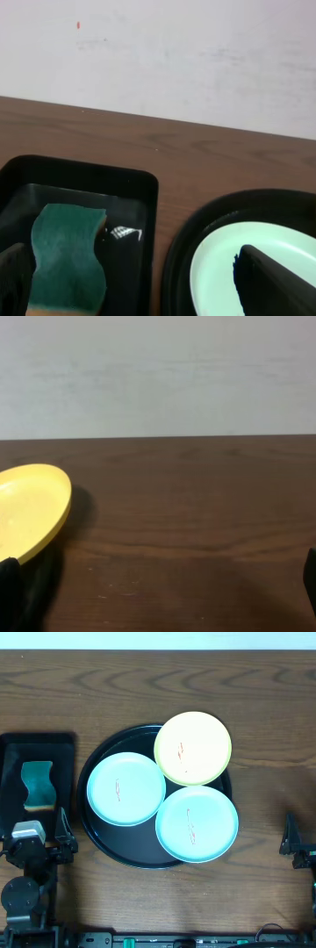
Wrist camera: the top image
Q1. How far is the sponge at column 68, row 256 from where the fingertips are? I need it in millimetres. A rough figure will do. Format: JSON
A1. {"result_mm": 178}

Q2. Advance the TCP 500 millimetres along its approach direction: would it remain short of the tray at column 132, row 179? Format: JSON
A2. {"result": false}

